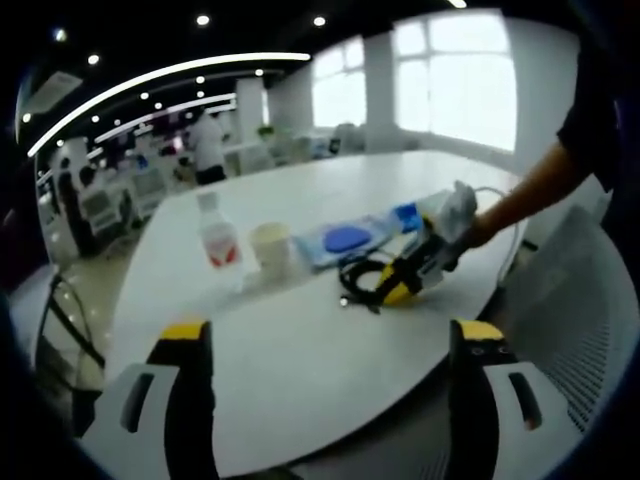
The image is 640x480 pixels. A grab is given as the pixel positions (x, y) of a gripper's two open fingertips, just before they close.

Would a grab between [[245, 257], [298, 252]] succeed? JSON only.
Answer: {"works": false, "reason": "blocked"}

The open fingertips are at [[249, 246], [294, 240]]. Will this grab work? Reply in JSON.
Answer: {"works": true}

